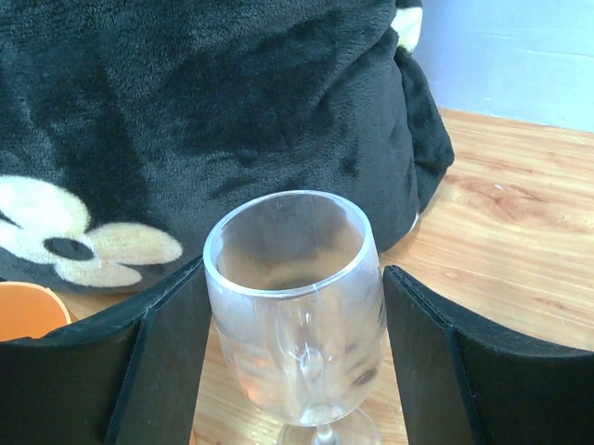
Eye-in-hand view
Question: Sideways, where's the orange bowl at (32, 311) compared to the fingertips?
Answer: Left: 10.9 cm.

